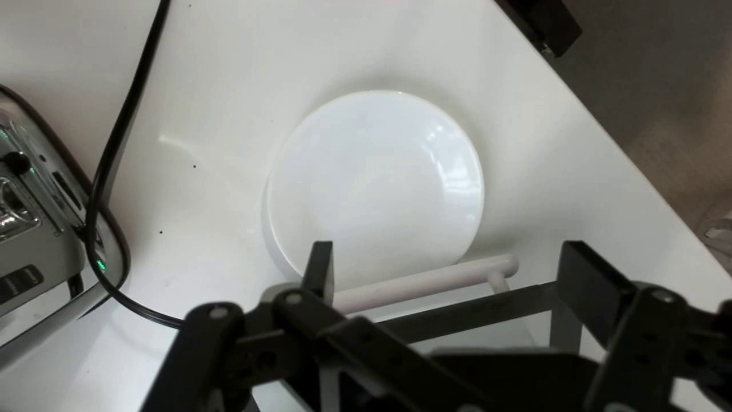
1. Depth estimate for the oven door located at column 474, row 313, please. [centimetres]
Close to 31.5 cm.
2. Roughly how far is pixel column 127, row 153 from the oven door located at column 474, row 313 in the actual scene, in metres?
0.289 m
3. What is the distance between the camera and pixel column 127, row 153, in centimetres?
Roughly 31.9 cm.
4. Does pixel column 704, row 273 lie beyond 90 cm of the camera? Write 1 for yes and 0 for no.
0
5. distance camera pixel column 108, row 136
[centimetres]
The camera is 31.4 cm from pixel column 108, row 136.
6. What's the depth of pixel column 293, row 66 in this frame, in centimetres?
I'd say 31.3 cm.
